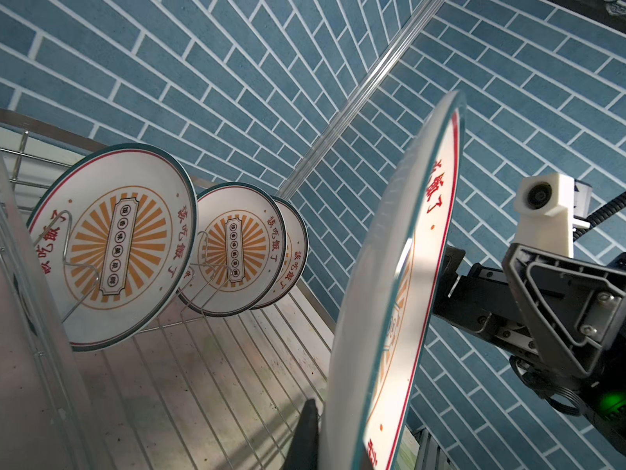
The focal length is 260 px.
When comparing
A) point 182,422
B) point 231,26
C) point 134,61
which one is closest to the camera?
point 182,422

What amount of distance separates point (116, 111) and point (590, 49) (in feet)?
3.073

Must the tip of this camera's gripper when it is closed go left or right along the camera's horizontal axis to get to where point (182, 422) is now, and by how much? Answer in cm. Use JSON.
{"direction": "left", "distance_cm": 13.9}

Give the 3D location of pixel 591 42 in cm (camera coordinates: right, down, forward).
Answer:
(58.4, -37.4, 56.0)

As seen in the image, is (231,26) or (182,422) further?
(231,26)

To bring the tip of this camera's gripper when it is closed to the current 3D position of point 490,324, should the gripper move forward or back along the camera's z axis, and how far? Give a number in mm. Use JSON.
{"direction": "forward", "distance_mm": 101}

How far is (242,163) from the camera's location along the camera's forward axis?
72.0cm

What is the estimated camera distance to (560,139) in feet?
1.840

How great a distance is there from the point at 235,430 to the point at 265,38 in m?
0.628

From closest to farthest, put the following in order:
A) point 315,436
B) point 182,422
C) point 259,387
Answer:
point 315,436
point 182,422
point 259,387

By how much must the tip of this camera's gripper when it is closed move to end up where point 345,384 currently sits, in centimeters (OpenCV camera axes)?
(0.5, -2.3, -2.6)

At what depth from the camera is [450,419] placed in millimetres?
579

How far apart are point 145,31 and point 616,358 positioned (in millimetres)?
631

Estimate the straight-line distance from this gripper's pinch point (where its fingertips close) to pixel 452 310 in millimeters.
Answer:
176

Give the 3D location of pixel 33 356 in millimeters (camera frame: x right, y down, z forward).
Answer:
(-241, 98, 231)

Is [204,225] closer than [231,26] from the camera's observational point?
Yes

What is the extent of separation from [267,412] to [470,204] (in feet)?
1.971

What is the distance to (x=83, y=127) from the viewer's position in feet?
1.561

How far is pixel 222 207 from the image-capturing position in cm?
40.2

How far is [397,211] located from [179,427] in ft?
1.018

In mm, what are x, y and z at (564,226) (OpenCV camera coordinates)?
(187, -6, 188)

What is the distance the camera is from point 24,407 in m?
0.203

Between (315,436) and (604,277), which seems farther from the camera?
(604,277)

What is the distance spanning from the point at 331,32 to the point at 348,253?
49.4cm

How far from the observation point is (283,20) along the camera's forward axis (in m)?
0.554

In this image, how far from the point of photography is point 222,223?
39.9cm

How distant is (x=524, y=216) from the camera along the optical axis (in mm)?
213
